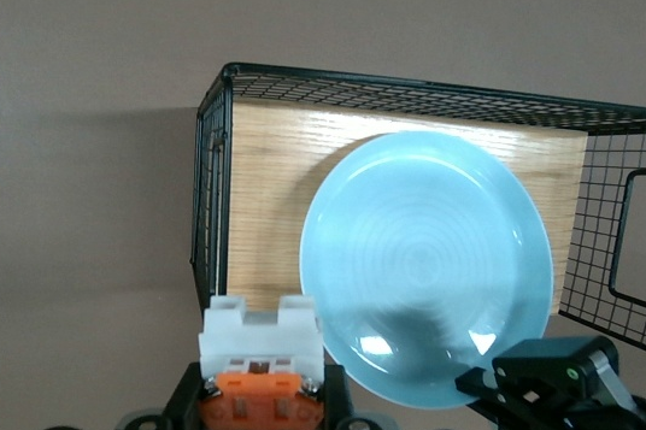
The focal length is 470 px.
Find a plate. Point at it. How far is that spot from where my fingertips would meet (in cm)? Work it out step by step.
Where the fingertips would meet: at (264, 406), depth ≈ 16.4 cm
Plate: at (426, 264), depth ≈ 34.6 cm
Forward = object depth − fingertip depth = 34.6 − 16.4 = 18.2 cm
Right of the fingertips ≈ 10.8 cm
Down from the fingertips ≈ -3.7 cm
Total distance = √(forward² + right² + down²) = √(18.2² + 10.8² + (-3.7)²) = 21.5 cm
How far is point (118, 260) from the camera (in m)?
0.45
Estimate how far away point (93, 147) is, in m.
0.43
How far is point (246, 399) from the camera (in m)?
0.14
